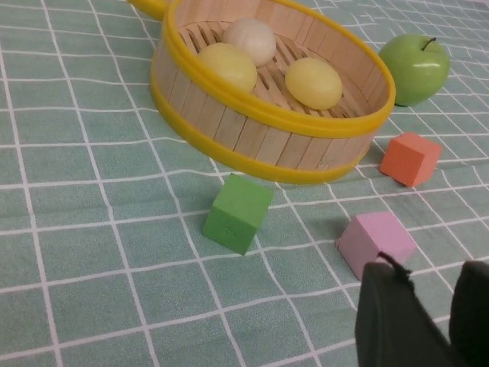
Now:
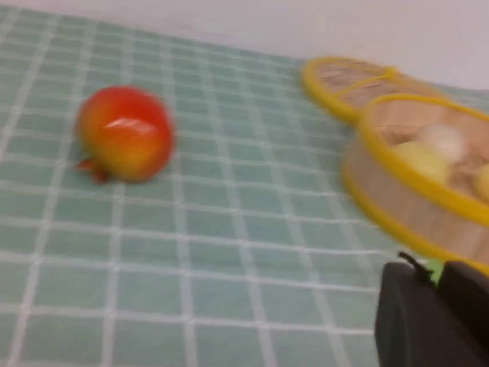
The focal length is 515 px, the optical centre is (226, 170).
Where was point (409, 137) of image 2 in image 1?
[220, 35]
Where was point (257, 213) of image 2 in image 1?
[45, 145]
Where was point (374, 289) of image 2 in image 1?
[177, 214]
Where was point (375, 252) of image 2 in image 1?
[182, 172]
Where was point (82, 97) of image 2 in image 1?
out of view
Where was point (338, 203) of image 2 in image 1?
[144, 119]
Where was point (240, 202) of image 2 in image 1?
[22, 134]
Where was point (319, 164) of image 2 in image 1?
[124, 74]
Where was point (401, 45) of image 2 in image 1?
out of view
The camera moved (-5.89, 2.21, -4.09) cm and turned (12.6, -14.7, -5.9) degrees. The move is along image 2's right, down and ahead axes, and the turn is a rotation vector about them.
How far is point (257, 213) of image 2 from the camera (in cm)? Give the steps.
In image 1: (45, 145)
Lens distortion: small
Without the rotation = (45, 145) rotated by (-12.6, 14.7, 5.9) degrees = (181, 247)
Shift in x = 181 - 257 = -76 px
Pixels from centre = 181 - 226 = -45 px
Depth = (focal length * move right - pixels from centre * move ahead) / shift = (515 * (-5.89) - (-45) * (-4.09)) / (-76) = (-3033.35 - 184.05) / (-76) = -3217.4 / (-76) = 42.3 cm
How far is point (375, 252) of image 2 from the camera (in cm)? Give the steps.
In image 1: (182, 172)
Lens distortion: small
Without the rotation = (182, 172) rotated by (-12.6, 14.7, 5.9) degrees = (310, 291)
Shift in x = 310 - 375 = -65 px
Pixels from centre = 310 - 226 = 84 px
Depth = (focal length * move right - pixels from centre * move ahead) / shift = (515 * (-5.89) - 84 * (-4.09)) / (-65) = (-3033.35 - (-343.56)) / (-65) = -2689.79 / (-65) = 41.4 cm
